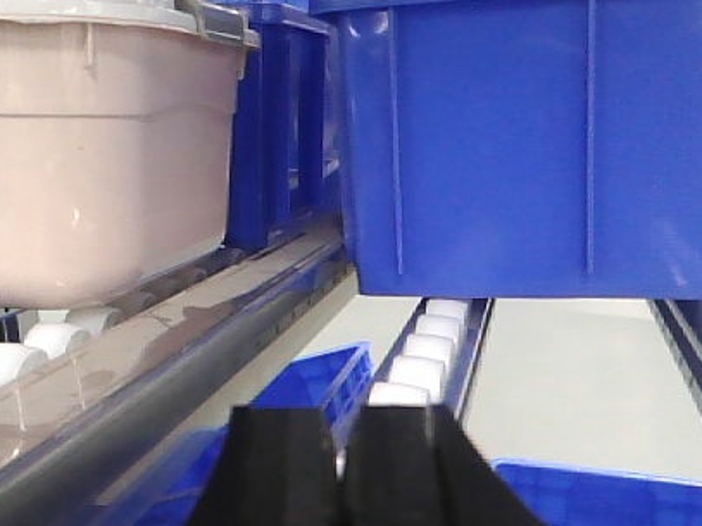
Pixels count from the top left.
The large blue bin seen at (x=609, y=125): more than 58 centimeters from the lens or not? No
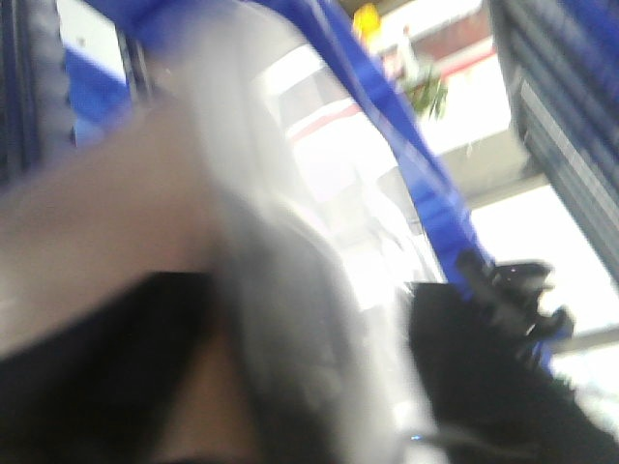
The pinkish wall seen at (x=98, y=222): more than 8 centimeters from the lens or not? Yes
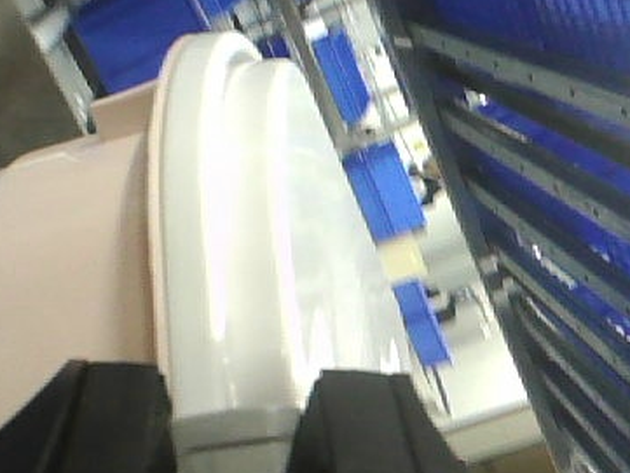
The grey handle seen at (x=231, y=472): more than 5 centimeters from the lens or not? Yes
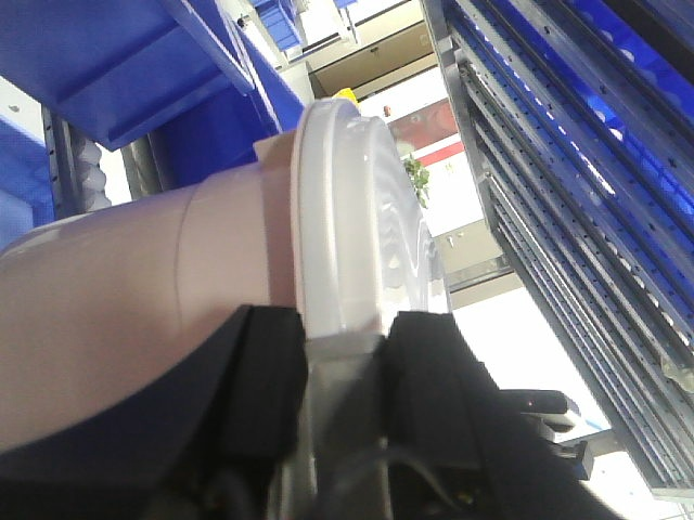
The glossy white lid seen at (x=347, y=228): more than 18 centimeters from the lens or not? No
